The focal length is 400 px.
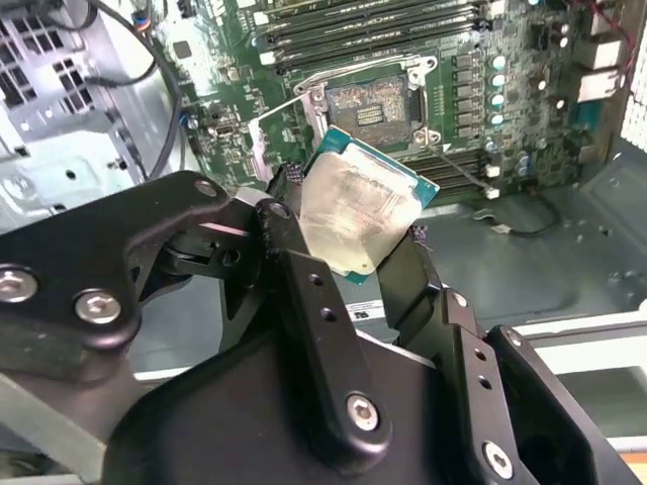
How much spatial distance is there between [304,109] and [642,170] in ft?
0.739

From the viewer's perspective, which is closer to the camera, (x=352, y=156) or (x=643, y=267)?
(x=352, y=156)

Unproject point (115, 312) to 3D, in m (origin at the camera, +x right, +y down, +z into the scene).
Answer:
(-0.031, 0.011, 0.061)

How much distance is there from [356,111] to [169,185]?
226 mm

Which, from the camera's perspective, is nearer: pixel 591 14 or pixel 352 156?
pixel 352 156

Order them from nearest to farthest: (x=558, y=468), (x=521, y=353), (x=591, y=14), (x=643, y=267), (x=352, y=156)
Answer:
(x=558, y=468) → (x=521, y=353) → (x=352, y=156) → (x=643, y=267) → (x=591, y=14)

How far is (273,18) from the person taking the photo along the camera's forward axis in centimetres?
25.5

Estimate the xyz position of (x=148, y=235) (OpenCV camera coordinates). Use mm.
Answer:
(-35, -1, 80)

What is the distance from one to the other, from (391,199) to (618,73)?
22.1cm

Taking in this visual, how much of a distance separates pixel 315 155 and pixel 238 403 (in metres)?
0.091

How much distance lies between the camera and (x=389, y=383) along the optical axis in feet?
0.264

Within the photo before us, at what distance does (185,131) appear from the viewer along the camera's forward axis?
315mm

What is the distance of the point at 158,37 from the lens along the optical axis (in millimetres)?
274

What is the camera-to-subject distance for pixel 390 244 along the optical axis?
0.491 ft

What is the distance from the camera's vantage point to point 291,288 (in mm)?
81

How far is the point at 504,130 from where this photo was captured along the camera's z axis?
0.306 metres

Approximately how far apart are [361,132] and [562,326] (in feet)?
0.614

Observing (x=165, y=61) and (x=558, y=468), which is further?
(x=165, y=61)

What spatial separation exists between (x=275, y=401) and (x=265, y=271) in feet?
0.121

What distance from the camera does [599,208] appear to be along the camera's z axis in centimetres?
26.2

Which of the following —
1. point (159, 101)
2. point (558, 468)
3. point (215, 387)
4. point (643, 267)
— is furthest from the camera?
point (159, 101)

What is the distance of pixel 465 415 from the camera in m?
0.073

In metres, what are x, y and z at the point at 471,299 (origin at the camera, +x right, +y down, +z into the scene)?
(0.098, 0.038, 0.260)
